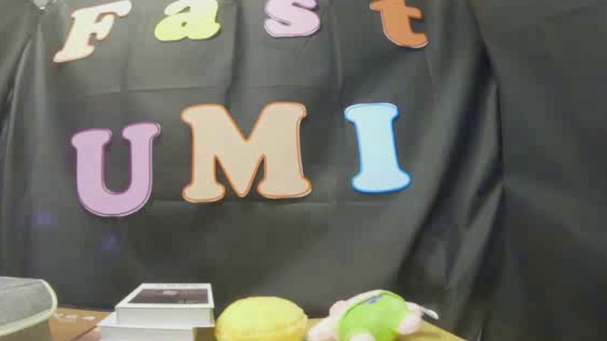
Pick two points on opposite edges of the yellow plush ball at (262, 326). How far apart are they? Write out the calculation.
Real span ~ 16.6 cm
Edge pixels: (215, 326), (305, 326)
Span in pixels = 305 - 215 = 90 px
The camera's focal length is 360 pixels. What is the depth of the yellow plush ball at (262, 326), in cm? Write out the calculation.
Distance = focal length * real span / span in pixels = 360 * 16.6 / 90 = 66.4 cm
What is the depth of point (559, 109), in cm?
79.5
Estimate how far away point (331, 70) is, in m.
1.12
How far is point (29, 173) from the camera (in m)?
1.03
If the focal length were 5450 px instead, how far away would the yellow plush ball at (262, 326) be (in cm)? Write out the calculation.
Distance = focal length * real span / span in pixels = 5450 * 16.6 / 90 = 1005.2 cm
